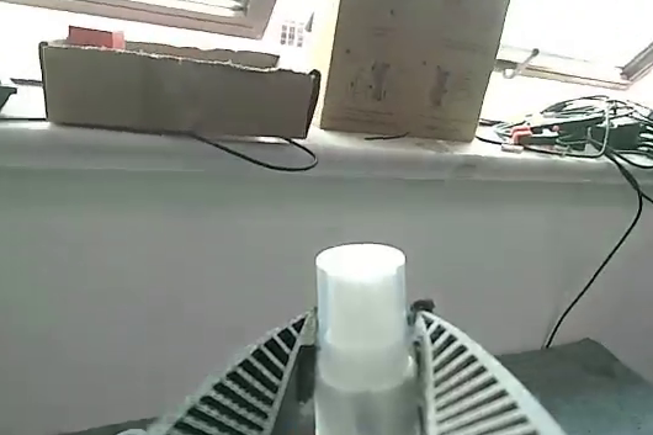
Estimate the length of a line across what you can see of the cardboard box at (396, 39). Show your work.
Actual size ≈ 18.2 cm
Endpoints: (315, 33), (498, 47)
Size in pixels = sqrt((498 - 315)^2 + (47 - 33)^2) = 184 px
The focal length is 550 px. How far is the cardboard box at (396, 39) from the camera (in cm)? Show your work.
Distance = focal length * actual size / size in pixels = 550 * 18.2 / 184 = 54.4 cm
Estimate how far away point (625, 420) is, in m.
0.649
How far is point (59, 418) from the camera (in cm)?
47.6
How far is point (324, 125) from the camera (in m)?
0.523
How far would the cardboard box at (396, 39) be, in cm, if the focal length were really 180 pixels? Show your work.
Distance = focal length * actual size / size in pixels = 180 * 18.2 / 184 = 17.8 cm
